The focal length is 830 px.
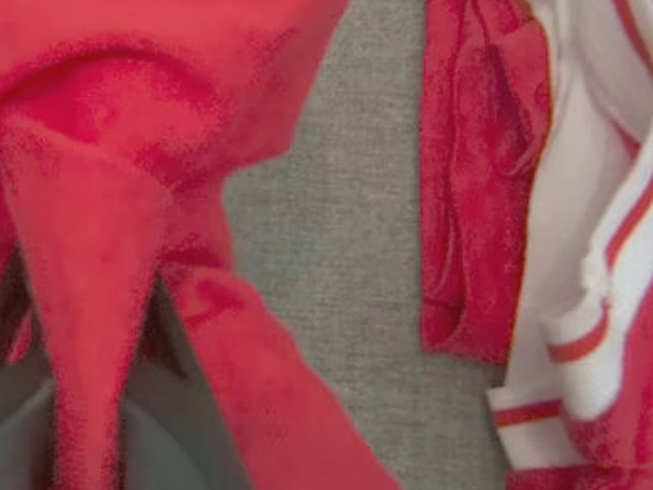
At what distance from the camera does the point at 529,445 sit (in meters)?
0.194

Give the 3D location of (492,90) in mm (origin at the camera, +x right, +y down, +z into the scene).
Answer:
(35, -35, 205)

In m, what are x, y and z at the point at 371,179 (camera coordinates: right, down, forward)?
(0.009, -0.015, 0.209)

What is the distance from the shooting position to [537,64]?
19.8cm

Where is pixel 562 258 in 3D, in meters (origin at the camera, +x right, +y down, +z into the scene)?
(0.044, 0.002, 0.188)

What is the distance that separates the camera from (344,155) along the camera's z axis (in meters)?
0.209

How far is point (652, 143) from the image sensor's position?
165 millimetres

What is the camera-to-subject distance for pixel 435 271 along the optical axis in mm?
203

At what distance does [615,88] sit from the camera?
0.183 m

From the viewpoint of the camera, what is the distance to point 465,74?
0.207 metres

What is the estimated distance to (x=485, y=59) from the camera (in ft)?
0.679

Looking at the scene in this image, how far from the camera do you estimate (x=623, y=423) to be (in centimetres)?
16.7
